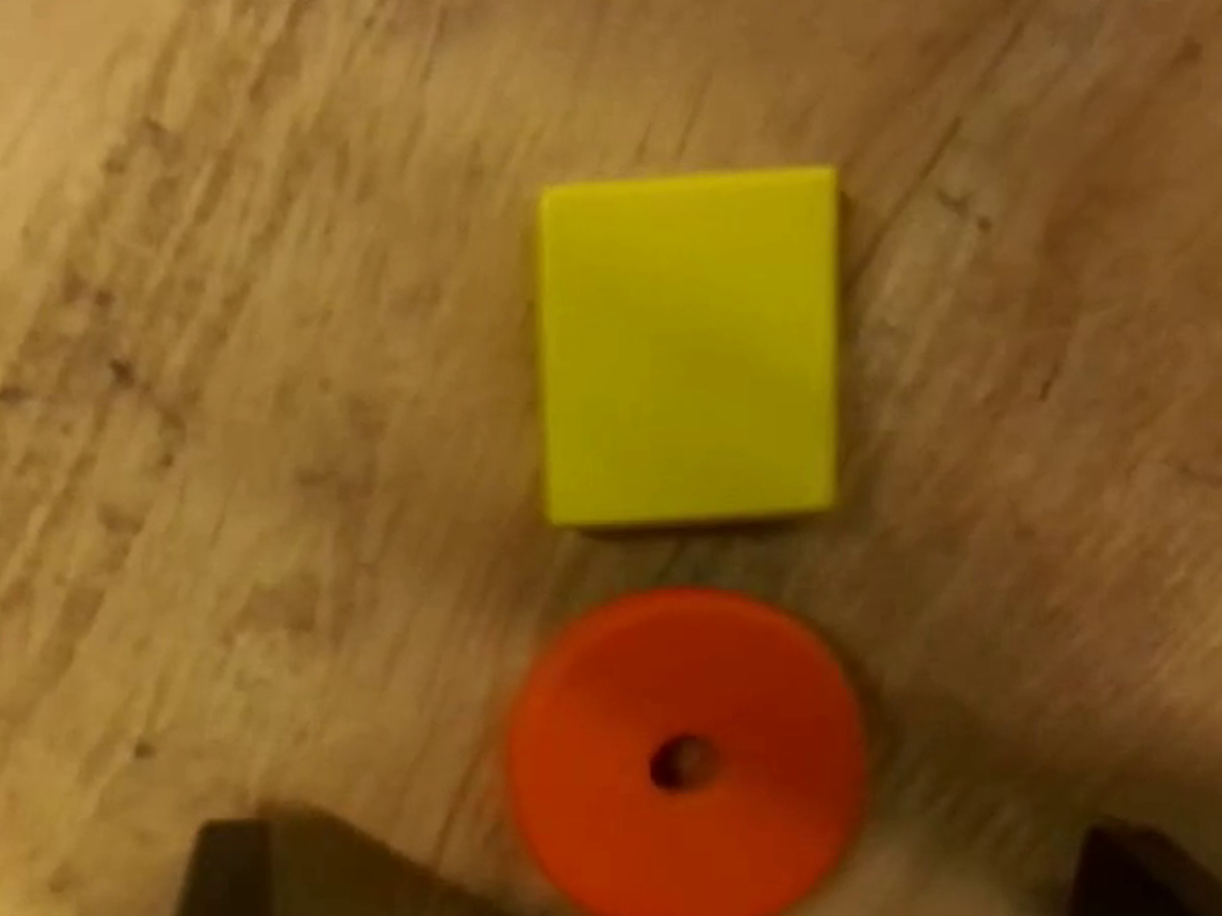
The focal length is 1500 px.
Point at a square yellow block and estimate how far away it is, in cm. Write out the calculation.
Location: (684, 256)
Opposite edges: (686, 178), (695, 521)
Size in pixels = √((695 − 686)² + (521 − 178)²) = 343 px
Real size ≈ 3.1 cm
Distance = focal length × real size ÷ size in pixels = 1500 × 3.1 ÷ 343 = 13.6 cm
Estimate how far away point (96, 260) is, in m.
0.148
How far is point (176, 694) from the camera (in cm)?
15.8
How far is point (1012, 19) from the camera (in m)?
0.143
